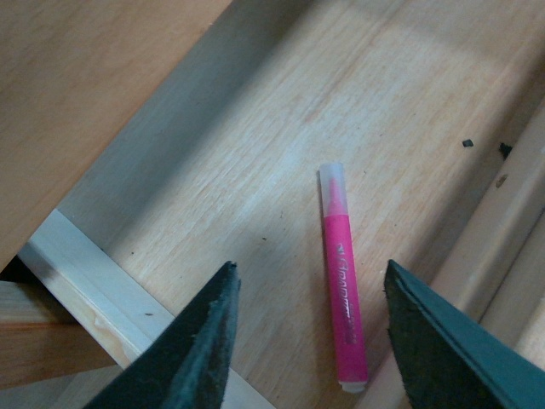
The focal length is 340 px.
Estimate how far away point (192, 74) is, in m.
0.28
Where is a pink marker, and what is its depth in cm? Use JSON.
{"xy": [342, 298], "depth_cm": 19.5}
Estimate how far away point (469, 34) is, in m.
0.24
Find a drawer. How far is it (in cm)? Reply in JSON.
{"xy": [256, 170], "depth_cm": 24.5}
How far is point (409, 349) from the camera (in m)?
0.08
